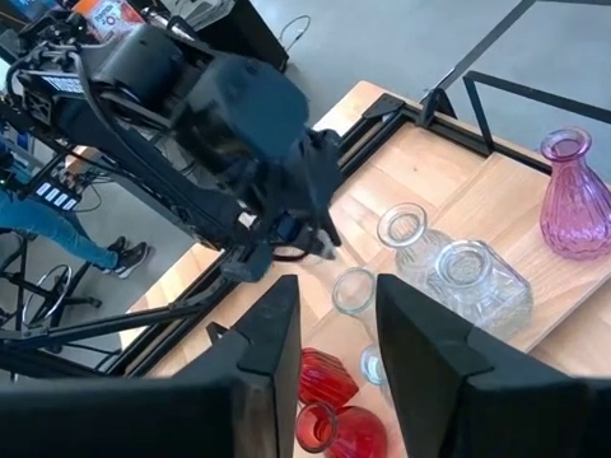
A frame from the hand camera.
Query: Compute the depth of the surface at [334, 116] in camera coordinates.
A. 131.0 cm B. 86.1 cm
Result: B
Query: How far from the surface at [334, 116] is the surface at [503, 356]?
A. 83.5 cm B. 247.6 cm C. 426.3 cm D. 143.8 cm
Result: A
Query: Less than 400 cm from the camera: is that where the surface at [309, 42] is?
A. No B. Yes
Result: B
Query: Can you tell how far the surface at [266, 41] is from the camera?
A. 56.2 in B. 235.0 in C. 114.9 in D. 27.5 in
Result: C
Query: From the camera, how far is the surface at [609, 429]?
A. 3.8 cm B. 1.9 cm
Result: A
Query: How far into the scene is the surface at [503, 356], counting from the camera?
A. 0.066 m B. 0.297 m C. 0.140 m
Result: A
